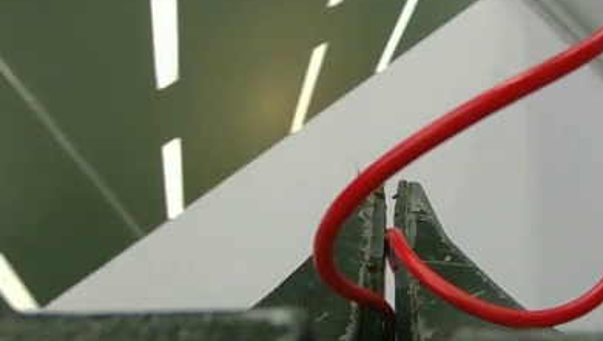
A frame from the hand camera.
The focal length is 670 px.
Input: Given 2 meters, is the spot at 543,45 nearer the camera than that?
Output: yes
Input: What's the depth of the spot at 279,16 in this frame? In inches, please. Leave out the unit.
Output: 48.4
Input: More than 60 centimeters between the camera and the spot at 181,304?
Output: yes
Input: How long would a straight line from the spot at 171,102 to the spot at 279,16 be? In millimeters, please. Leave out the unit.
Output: 268
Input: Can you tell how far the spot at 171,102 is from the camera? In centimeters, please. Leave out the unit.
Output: 111.4
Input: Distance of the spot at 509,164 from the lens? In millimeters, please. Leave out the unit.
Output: 861
